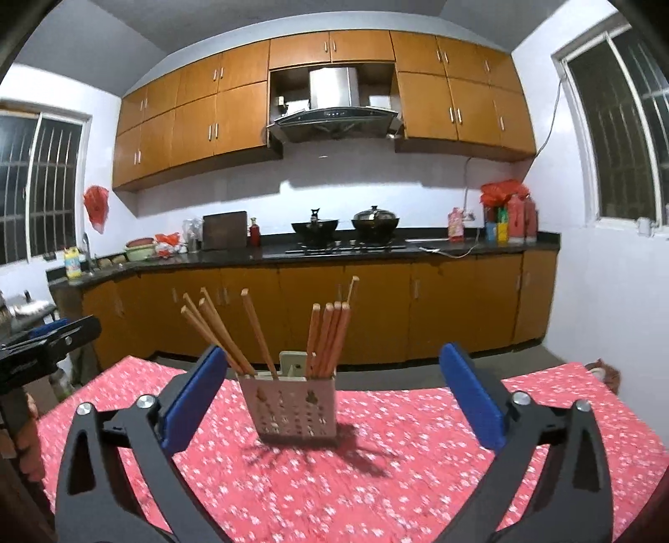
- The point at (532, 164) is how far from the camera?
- Its depth is about 1.47 metres.
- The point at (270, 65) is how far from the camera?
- Its depth is about 1.38 metres.
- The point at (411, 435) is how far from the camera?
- Its depth is about 0.34 metres.
